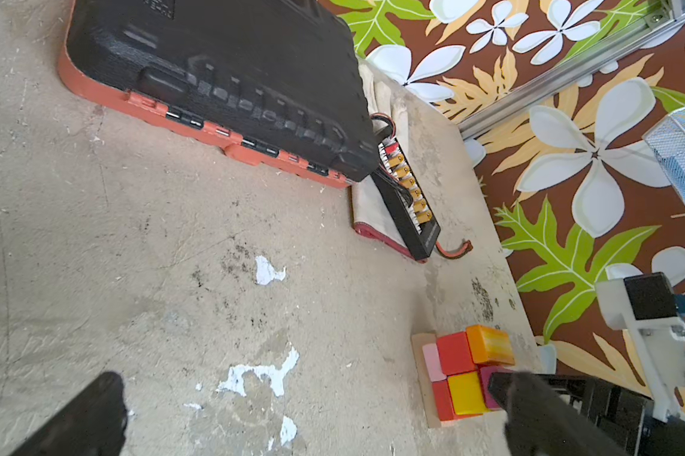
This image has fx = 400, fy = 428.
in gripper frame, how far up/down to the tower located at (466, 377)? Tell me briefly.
Move 223 millimetres down.
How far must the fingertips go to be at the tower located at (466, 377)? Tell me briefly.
Looks like 313 millimetres.
